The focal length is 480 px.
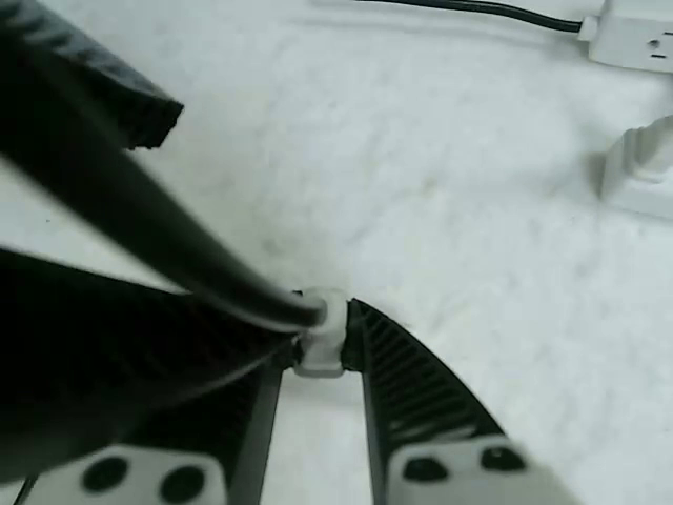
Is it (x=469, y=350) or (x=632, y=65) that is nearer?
(x=469, y=350)

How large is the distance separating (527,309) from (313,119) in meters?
0.133

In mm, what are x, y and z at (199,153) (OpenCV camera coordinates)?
(-64, -46, 234)

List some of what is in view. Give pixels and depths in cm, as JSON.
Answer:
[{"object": "white plug", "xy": [321, 331], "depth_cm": 12.3}]

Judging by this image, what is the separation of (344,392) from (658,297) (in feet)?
0.432

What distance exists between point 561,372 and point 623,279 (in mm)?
49

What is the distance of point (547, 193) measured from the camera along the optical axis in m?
0.214

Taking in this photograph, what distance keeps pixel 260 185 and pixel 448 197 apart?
8.7 centimetres

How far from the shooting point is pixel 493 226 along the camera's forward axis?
0.209 m

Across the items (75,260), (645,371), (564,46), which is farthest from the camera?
(564,46)

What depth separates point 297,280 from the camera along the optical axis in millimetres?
203

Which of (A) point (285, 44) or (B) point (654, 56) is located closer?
(B) point (654, 56)

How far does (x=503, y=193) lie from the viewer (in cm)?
21.5

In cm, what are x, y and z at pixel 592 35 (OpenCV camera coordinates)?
(12.3, -9.9, 22.5)

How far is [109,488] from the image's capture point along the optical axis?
0.224 feet

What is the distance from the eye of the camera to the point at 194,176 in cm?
22.8

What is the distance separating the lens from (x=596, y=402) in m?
0.177

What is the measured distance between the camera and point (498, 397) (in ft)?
0.591
